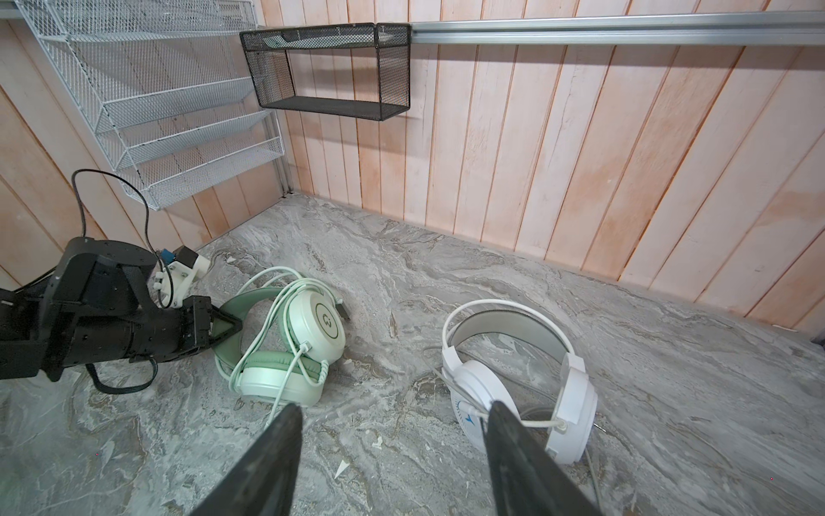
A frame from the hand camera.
<question>Say the depth of the white headphones at 474,382.</question>
<answer>about 31.5 cm</answer>
<question>Could you work out how far sideways the hand needs to shift to line up with the white headphones at 474,382?</question>
<answer>right by 9.2 cm</answer>
